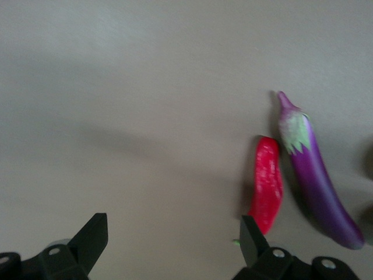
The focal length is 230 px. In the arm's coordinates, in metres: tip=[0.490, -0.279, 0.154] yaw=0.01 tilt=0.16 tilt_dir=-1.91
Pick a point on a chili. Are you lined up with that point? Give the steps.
Chili: at (267, 184)
Going straight down, the gripper lands at: (187, 159)
Offset right in the picture ≈ 0.105 m
Offset up in the picture ≈ -0.024 m
Picture right, in the arm's axes = (cos(yaw), sin(yaw)) = (cos(0.01), sin(0.01)) = (1.000, 0.010)
Picture up, in the arm's axes = (-sin(yaw), cos(yaw)) = (-0.010, 1.000)
Move = offset right * picture right + offset up * picture up = 0.105 * (1.000, 0.010) + (-0.024) * (-0.010, 1.000) = (0.105, -0.023) m
Goal = tip + move = (0.490, -0.279) + (0.105, -0.023) = (0.595, -0.302) m
Length of the move = sqrt(0.105^2 + (-0.023)^2) = 0.107 m
Lined up (within 0.02 m)? 0.107 >= 0.02, so no
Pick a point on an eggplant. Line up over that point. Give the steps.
Eggplant: at (317, 181)
Going straight down, the gripper lands at: (187, 159)
Offset right in the picture ≈ 0.167 m
Offset up in the picture ≈ -0.019 m
Picture right, in the arm's axes = (cos(yaw), sin(yaw)) = (cos(0.01), sin(0.01)) = (1.000, 0.010)
Picture up, in the arm's axes = (-sin(yaw), cos(yaw)) = (-0.010, 1.000)
Move = offset right * picture right + offset up * picture up = 0.167 * (1.000, 0.010) + (-0.019) * (-0.010, 1.000) = (0.167, -0.017) m
Goal = tip + move = (0.490, -0.279) + (0.167, -0.017) = (0.657, -0.296) m
Length of the move = sqrt(0.167^2 + (-0.017)^2) = 0.168 m
Lined up before moving (within 0.02 m)? 0.168 >= 0.02, so no
